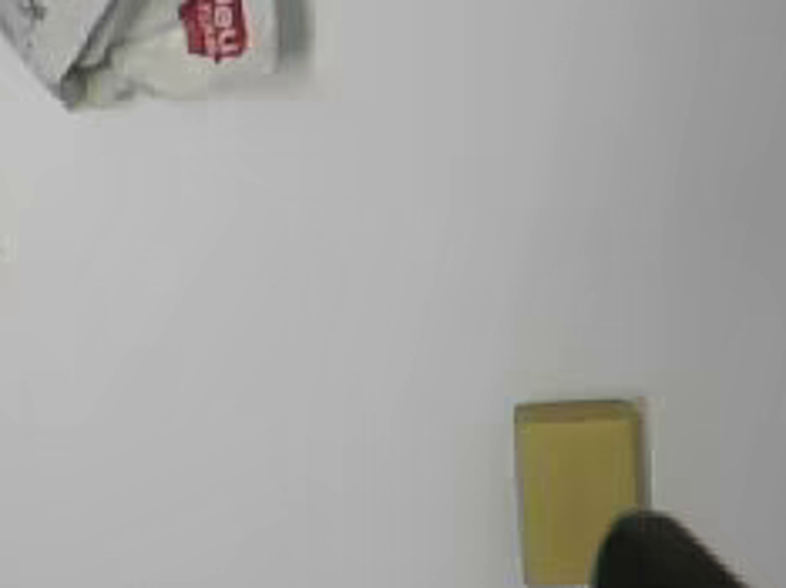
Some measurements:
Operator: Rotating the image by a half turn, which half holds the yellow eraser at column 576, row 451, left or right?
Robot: left
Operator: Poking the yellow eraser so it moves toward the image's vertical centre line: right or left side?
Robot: right
